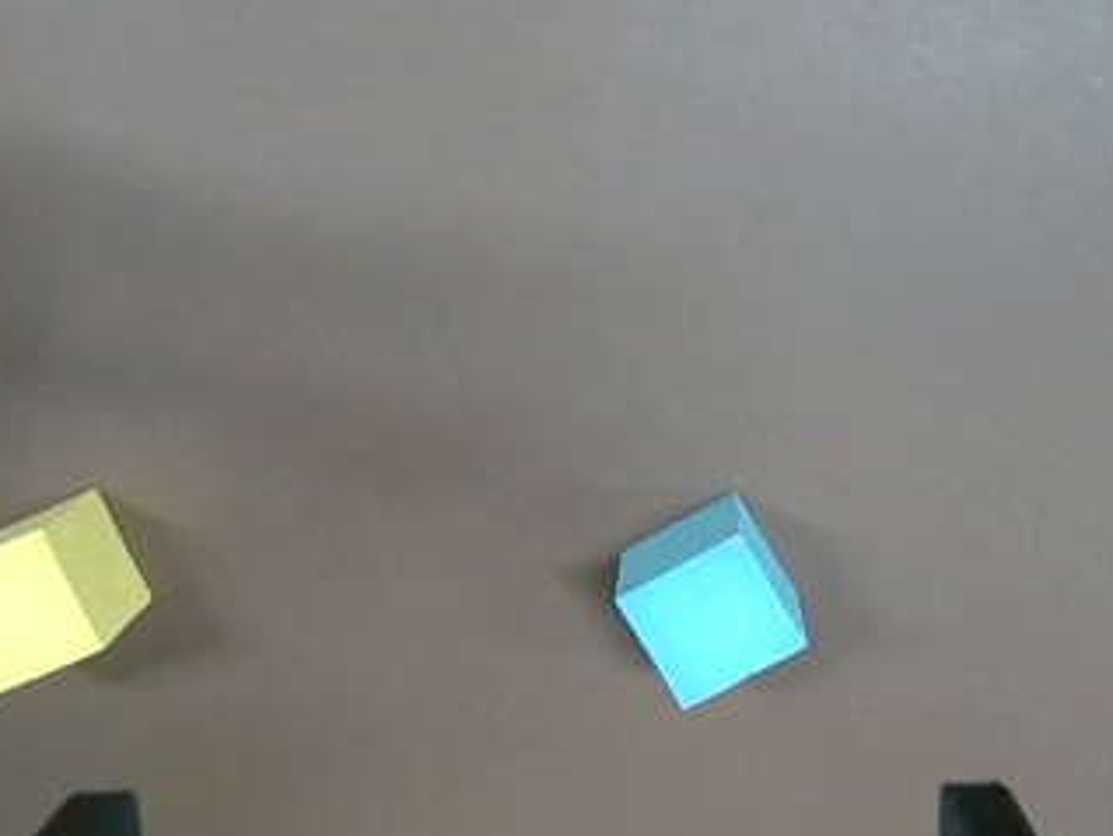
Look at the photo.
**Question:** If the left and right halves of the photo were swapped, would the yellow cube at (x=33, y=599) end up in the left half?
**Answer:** no

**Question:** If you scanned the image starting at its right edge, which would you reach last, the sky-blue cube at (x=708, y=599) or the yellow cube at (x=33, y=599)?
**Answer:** the yellow cube

